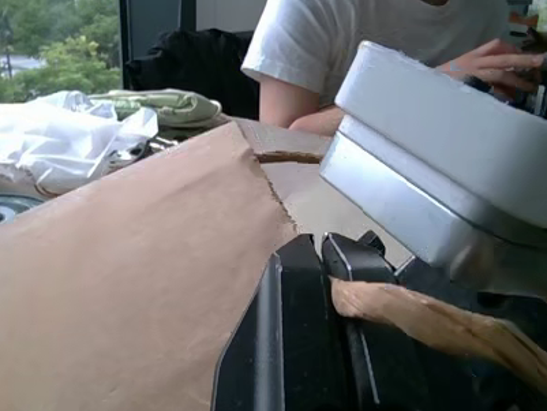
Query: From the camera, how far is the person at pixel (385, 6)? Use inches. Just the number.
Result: 34.3
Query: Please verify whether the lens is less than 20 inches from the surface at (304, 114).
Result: No.
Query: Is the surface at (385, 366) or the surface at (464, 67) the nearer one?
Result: surface at (385, 366)
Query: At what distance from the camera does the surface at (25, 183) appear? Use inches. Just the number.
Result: 21.1
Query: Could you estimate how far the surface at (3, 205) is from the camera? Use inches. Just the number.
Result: 19.3
